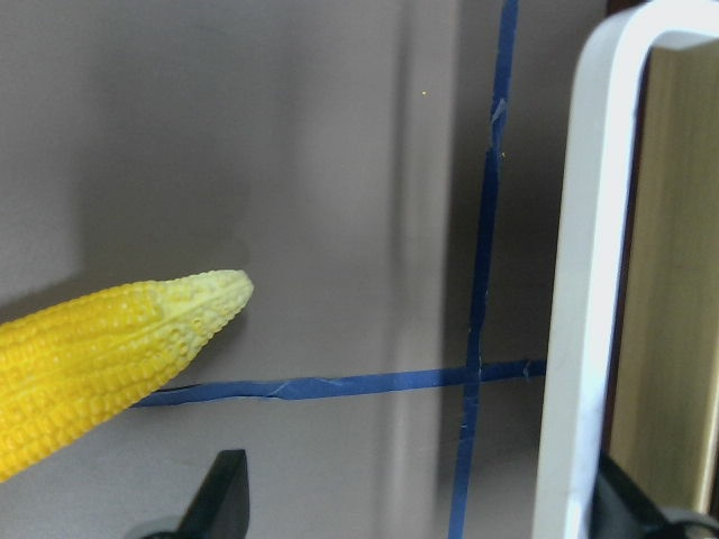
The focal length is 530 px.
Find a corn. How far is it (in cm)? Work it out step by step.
Pixel: (83, 358)
Edges: (76, 299), (136, 400)
Size in the image = √((136 - 76)² + (400 - 299)²) = 117 px
True size ≈ 4.2 cm
Distance from the camera = focal length × true size / size in the image = 530 × 4.2 / 117 = 19.0 cm
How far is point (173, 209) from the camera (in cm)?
22.8
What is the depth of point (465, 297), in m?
0.295
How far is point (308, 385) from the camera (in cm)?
26.9
